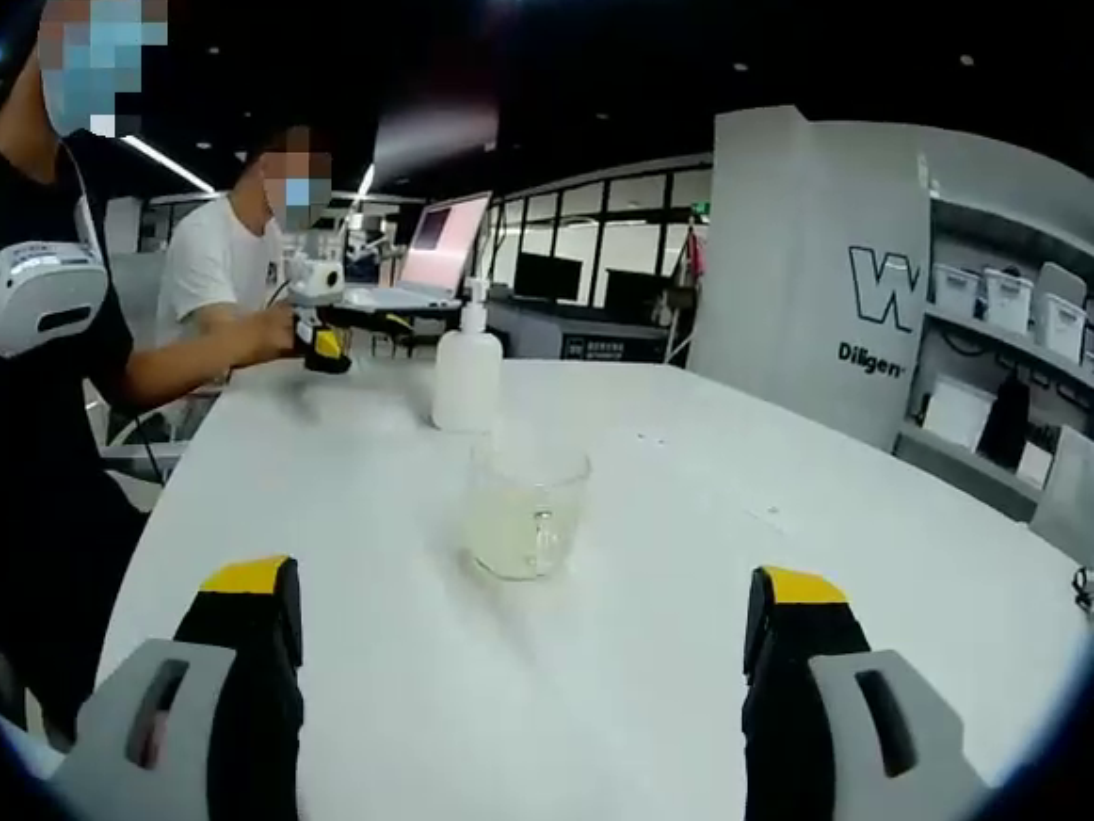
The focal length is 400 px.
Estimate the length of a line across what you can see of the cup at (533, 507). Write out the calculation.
Actual size ≈ 7.1 cm
Endpoints: (468, 494), (579, 517)
Size in pixels = sqrt((579 - 468)^2 + (517 - 494)^2) = 113 px
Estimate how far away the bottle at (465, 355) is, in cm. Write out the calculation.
Actual size ≈ 7.9 cm
Endpoints: (438, 353), (502, 358)
Size in pixels = sqrt((502 - 438)^2 + (358 - 353)^2) = 64 px
Distance from the camera = focal length * actual size / size in pixels = 400 * 7.9 / 64 = 49.4 cm
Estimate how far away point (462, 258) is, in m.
0.734
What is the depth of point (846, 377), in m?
1.785
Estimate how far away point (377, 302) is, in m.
0.709
